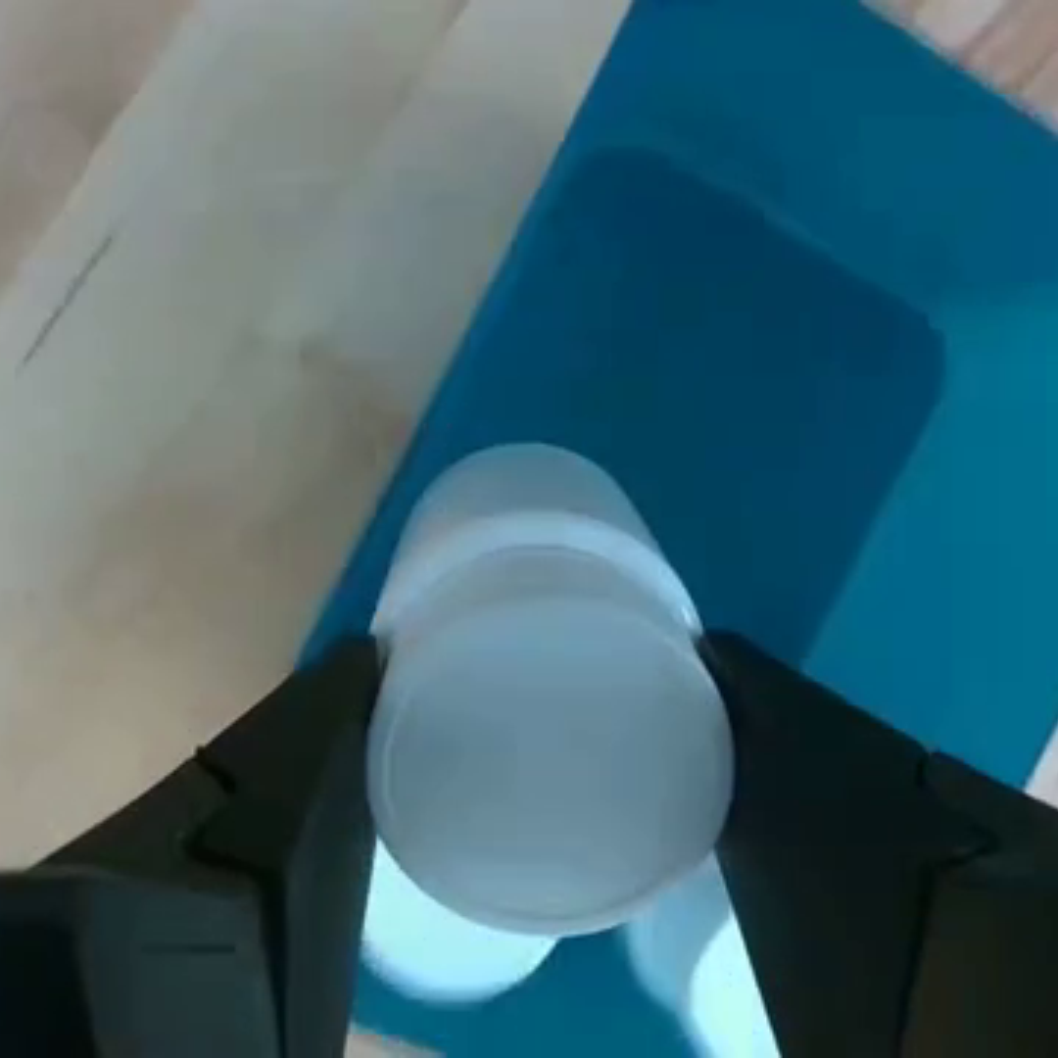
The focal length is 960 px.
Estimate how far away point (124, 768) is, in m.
0.209
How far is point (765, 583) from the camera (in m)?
0.225
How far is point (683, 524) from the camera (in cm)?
22.1
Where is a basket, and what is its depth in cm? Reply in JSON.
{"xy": [856, 468], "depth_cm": 22.6}
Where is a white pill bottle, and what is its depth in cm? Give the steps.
Location: (542, 721)
Edges: (380, 690), (715, 690)
Apparent size = 715 - 380 = 335 px
Actual size: about 3.1 cm
Distance from the camera = focal length * actual size / apparent size = 960 * 3.1 / 335 = 8.9 cm
